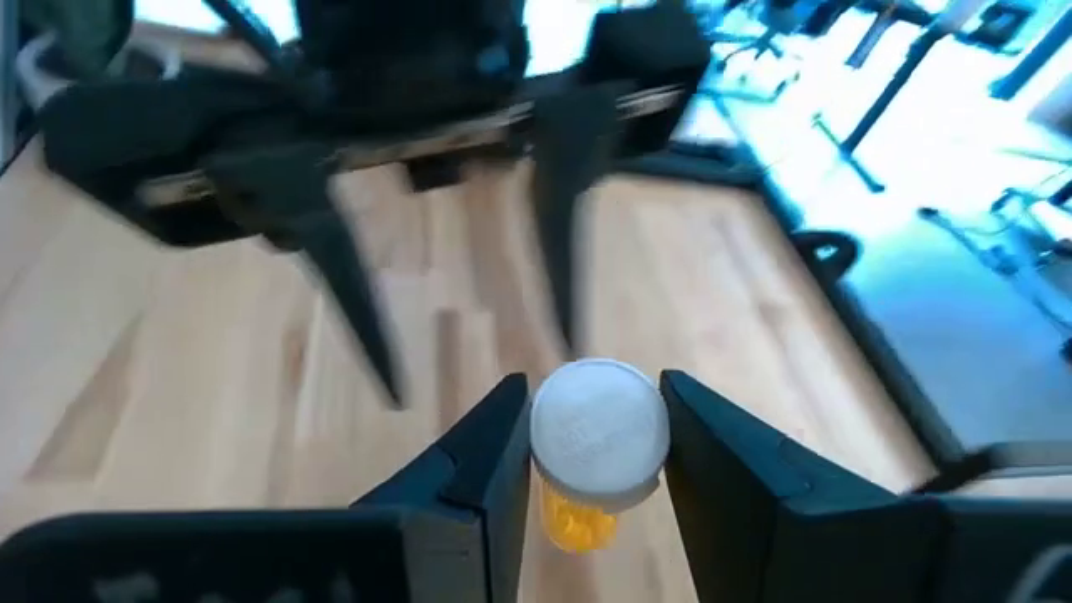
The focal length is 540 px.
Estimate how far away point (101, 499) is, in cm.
27.5
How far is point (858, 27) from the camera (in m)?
3.320
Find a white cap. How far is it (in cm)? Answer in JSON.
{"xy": [600, 426], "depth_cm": 9.5}
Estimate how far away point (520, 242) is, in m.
0.498
